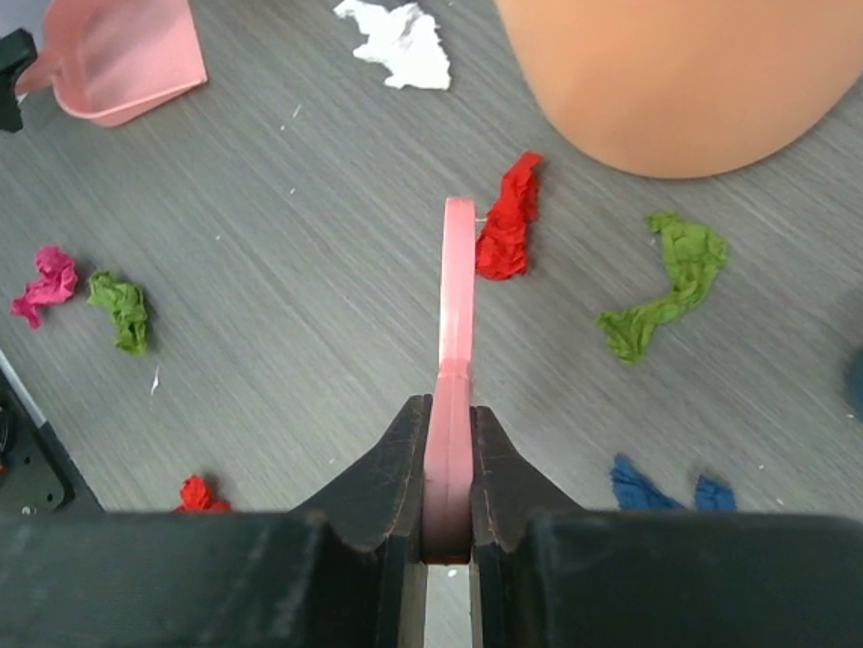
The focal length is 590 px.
the red scrap at [499, 247] width, estimated - 0.031 meters
the red scrap at [499, 247] len - 0.080 meters
far object the green scrap at [693, 250] vs the dustpan at [122, 51] - The dustpan
